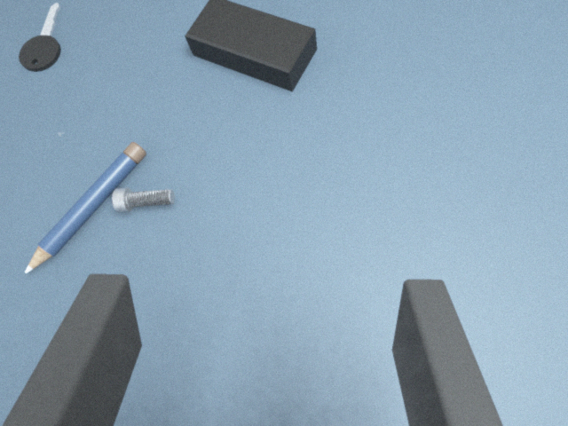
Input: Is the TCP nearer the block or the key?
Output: The block
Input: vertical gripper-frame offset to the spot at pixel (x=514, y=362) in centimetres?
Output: Down 8.4 centimeters
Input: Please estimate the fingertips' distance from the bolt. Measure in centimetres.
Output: 15.4 centimeters
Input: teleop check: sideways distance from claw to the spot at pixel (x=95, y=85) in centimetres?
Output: Left 11.2 centimeters
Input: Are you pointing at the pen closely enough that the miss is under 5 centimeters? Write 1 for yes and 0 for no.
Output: 0
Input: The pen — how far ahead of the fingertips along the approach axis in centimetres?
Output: 12.9 centimeters
